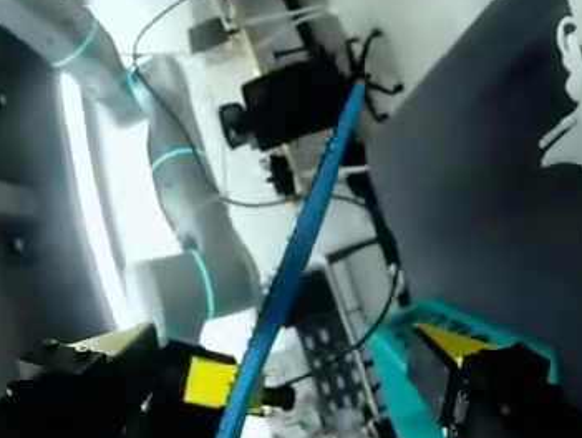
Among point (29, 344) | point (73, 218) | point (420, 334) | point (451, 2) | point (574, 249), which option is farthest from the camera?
point (73, 218)

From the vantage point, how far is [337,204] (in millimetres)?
3112

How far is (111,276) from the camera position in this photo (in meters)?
2.686

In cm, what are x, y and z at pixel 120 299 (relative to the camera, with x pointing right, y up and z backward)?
(-145.8, -70.5, -270.2)

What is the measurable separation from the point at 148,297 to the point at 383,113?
2.217 m

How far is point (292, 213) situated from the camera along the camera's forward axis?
3012 mm

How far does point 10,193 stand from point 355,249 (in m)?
3.000

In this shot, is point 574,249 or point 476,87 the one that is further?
point 476,87

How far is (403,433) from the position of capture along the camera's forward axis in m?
0.652

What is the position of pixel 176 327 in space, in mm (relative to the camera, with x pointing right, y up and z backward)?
(-142, -137, -408)

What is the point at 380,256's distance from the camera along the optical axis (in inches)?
122.46

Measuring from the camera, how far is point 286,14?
8.551ft

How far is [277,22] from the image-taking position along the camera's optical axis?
2.983 m

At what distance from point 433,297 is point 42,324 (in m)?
3.242

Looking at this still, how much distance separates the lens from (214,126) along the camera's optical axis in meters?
3.109

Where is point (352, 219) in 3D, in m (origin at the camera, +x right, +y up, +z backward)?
(0.549, -0.010, -3.109)

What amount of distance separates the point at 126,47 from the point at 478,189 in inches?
149.06

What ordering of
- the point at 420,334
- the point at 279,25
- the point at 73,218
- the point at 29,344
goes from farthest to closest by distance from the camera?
the point at 279,25, the point at 73,218, the point at 29,344, the point at 420,334

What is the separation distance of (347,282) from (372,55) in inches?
75.19

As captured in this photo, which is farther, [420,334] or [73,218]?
[73,218]

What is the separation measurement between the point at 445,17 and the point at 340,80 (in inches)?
32.96

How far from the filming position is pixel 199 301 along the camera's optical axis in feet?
1.392

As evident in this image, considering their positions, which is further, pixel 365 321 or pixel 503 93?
pixel 365 321
